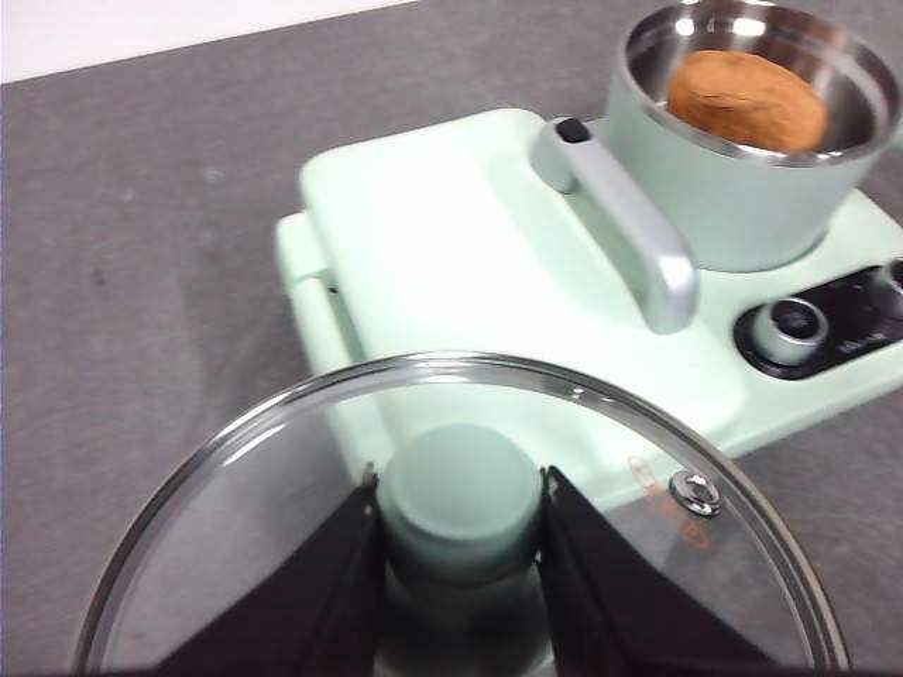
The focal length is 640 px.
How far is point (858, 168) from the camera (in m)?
0.338
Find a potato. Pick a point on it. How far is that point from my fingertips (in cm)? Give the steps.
Where the fingertips would meet: at (467, 493), depth ~ 12.3 cm
Potato: at (747, 100), depth ~ 35.6 cm
Forward = object depth - fingertip depth = 35.6 - 12.3 = 23.3 cm
Right of the fingertips ~ 15.6 cm
Down from the fingertips ~ -16.2 cm
Distance = sqrt(forward**2 + right**2 + down**2) = sqrt(23.3**2 + 15.6**2 + (-16.2)**2) = 32.4 cm
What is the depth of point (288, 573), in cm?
8.5
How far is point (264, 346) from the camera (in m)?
0.417
